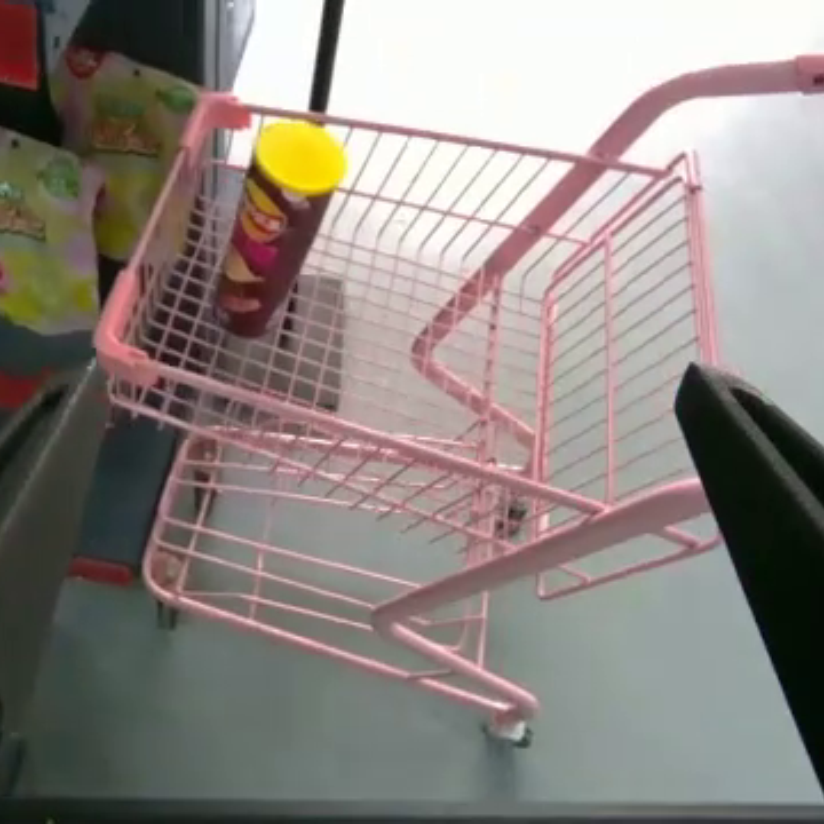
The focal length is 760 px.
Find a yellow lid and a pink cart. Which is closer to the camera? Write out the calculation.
Yellow lid: at (300, 156), depth: about 53.8 cm
Pink cart: at (438, 415), depth: about 140.6 cm
Compare the depths: 53.8 < 140.6
Closer: yellow lid
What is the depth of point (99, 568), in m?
1.09
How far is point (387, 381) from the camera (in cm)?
142.8
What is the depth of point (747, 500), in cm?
10.0
